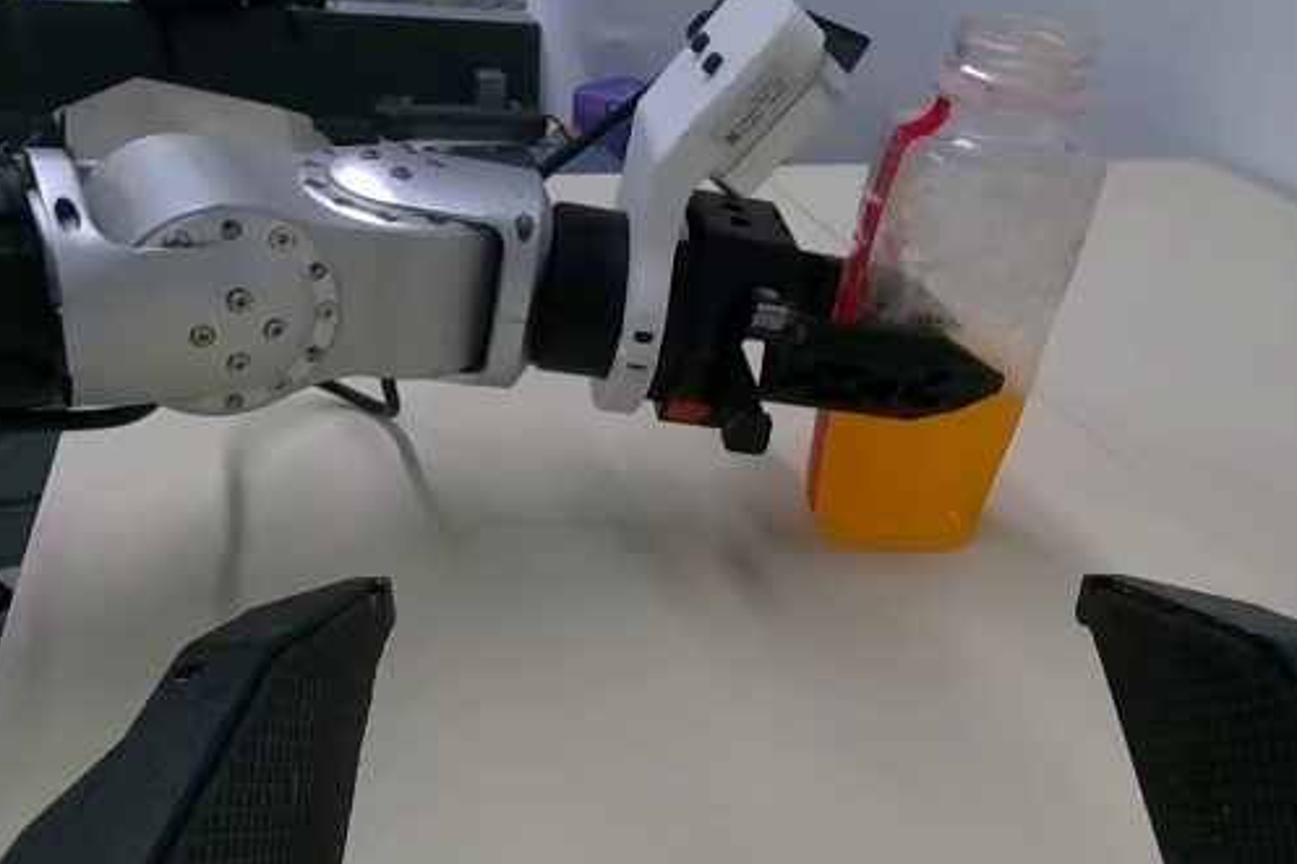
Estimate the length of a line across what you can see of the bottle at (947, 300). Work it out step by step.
Physical size ≈ 15.9 cm
Edge pixels: (866, 546), (1041, 21)
Size in the image = √((1041 - 866)² + (546 - 21)²) = 553 px
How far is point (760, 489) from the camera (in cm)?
35.7
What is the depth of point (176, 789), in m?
0.063
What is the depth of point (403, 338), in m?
0.280
